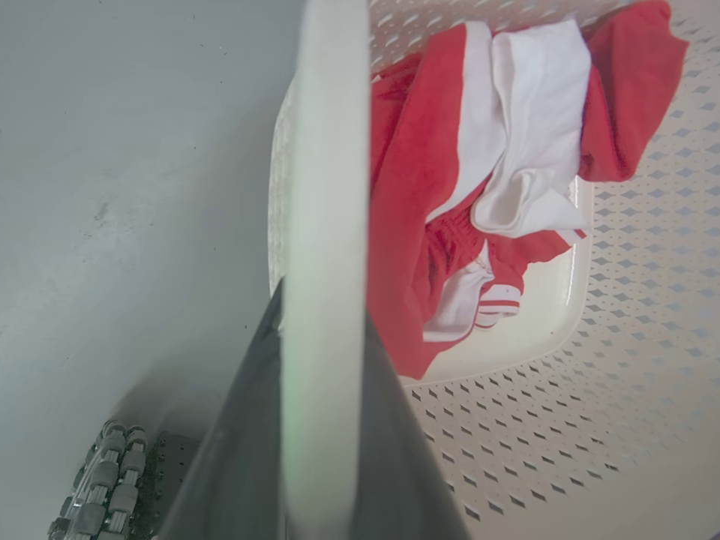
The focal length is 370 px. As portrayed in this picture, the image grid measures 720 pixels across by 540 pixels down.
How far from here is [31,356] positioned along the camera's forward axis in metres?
0.20

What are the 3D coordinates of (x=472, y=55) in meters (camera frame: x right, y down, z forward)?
(0.047, -0.089, 0.153)

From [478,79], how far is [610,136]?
85mm

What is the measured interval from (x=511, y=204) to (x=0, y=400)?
31.4cm

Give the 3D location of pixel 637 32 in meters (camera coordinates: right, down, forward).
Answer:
(0.131, -0.112, 0.173)

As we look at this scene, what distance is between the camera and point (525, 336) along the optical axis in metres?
0.31

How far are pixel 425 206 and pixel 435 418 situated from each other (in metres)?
0.15

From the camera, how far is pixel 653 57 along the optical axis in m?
0.17

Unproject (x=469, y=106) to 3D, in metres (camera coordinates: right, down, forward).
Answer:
(0.046, -0.069, 0.157)

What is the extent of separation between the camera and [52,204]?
0.20 metres

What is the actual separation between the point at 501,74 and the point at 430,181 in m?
0.06

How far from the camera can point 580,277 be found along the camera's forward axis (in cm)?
31.7

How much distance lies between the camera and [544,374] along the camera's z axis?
29.7 cm

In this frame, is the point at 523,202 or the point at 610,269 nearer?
the point at 523,202

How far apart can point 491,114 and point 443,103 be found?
2.5cm

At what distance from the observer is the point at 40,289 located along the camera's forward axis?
0.19m

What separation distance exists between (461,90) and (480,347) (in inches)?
7.92

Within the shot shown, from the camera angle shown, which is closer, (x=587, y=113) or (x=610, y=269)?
(x=587, y=113)

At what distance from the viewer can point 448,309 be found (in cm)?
21.4

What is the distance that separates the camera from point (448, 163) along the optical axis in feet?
0.52
